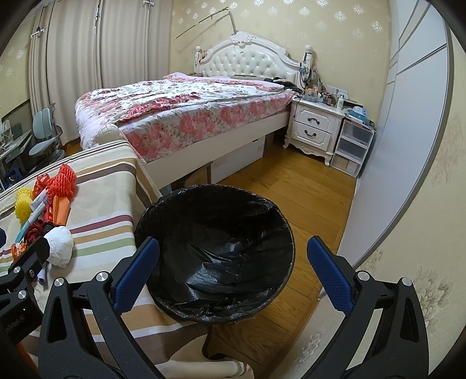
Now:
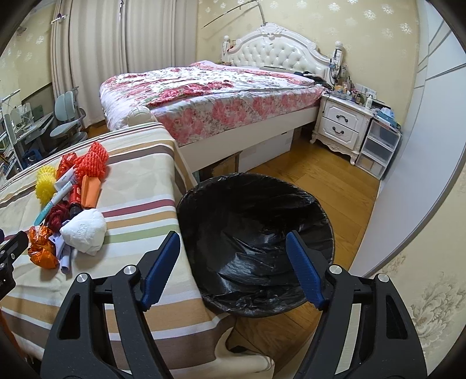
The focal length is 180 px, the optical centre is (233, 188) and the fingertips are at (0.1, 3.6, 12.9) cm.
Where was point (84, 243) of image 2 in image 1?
[55, 257]
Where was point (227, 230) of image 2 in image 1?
[193, 241]
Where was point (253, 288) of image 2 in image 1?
[218, 296]
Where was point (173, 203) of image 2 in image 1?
[130, 218]
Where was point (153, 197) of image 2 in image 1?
[113, 213]
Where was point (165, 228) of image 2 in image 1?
[123, 241]
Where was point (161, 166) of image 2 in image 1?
[121, 184]
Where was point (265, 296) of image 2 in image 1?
[228, 303]
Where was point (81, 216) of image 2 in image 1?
[52, 233]
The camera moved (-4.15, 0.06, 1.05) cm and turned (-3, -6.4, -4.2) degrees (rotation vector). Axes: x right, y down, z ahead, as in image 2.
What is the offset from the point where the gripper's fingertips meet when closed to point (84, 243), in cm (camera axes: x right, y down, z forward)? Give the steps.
In image 1: (55, 257)
Lens distortion: too large to triangulate
Depth: about 12.9 cm
Right of the camera: about -15.2 cm
Down from the camera: about 5.6 cm
From the fingertips = (right, down, depth) - fingertips = (-15.2, 5.6, 12.9) - (0.1, 3.6, 12.9) = (-15.3, 2.0, 0.0) cm
Between the fingers? no
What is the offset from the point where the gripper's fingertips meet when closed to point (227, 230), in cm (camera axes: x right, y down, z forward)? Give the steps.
In image 1: (193, 241)
Lens distortion: too large to triangulate
Depth: about 38.8 cm
Right of the camera = (x - centre x) * depth / focal length = (227 - 233) * 38.8 / 180 = -1.3 cm
Down from the camera = (y - centre y) * depth / focal length = (230 - 188) * 38.8 / 180 = 9.1 cm
From the fingertips = (right, down, depth) - fingertips = (-1.3, 9.1, 38.8) - (0.1, 3.6, 12.9) = (-1.4, 5.5, 25.9) cm
Between the fingers? no
